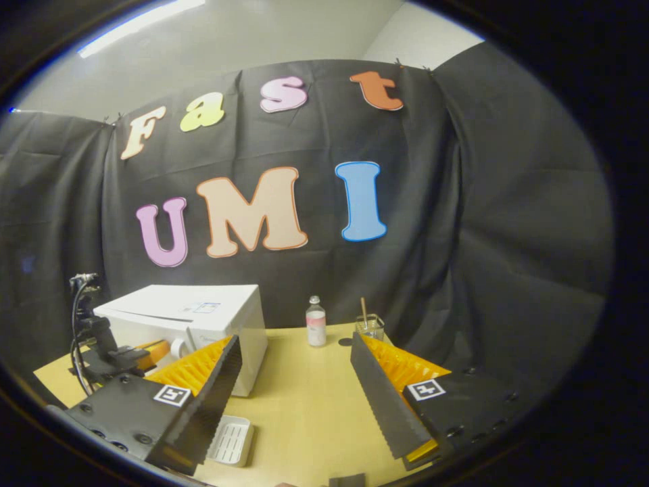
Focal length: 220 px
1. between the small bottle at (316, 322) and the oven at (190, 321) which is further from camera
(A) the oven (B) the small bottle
B
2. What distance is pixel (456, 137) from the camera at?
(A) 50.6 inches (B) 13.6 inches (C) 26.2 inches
C
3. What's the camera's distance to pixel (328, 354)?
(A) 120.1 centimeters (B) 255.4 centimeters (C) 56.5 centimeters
C
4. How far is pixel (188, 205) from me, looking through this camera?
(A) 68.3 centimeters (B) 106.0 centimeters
A
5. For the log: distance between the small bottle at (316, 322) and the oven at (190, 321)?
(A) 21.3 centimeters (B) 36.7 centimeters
B
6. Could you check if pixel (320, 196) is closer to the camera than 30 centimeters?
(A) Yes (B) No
B
